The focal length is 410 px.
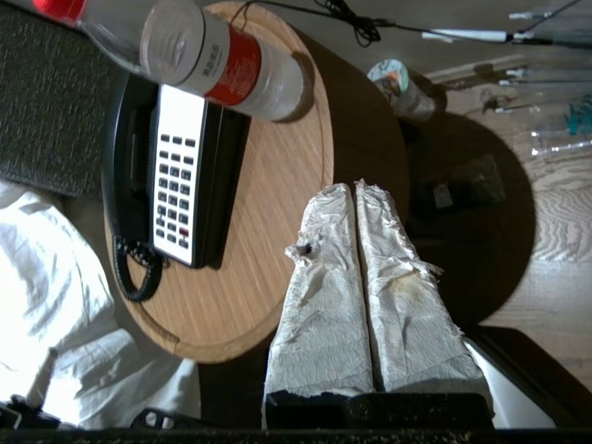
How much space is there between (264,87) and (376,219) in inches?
11.38

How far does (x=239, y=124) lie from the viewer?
1.437 feet

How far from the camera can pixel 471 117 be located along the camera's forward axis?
877 millimetres

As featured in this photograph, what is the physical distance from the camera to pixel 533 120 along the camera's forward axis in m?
0.676

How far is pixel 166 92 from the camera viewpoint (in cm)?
45.2

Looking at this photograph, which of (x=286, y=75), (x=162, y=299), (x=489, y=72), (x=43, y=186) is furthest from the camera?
(x=489, y=72)

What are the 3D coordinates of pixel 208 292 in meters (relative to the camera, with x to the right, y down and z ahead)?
(-0.100, 0.080, 0.476)

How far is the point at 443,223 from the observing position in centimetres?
91.3

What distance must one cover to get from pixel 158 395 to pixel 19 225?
15.90 inches

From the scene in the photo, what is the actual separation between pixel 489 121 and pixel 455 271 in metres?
0.333

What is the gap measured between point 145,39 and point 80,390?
632 millimetres

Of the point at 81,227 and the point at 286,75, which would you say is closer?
the point at 286,75

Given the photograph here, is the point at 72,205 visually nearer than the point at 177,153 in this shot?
No

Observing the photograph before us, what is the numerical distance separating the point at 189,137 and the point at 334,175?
165 millimetres

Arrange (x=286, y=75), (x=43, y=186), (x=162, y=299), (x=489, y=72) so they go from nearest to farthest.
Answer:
(x=286, y=75) < (x=162, y=299) < (x=43, y=186) < (x=489, y=72)

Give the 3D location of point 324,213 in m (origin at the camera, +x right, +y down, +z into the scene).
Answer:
(0.007, -0.002, 0.103)

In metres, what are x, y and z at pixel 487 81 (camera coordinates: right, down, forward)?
(0.406, -0.299, 0.845)

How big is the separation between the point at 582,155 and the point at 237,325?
70.8cm

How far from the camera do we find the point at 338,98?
383mm

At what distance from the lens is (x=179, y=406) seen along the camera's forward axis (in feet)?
2.874

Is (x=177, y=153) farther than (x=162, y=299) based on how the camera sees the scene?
No

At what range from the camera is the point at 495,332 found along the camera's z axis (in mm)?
831

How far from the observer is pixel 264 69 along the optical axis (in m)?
0.354
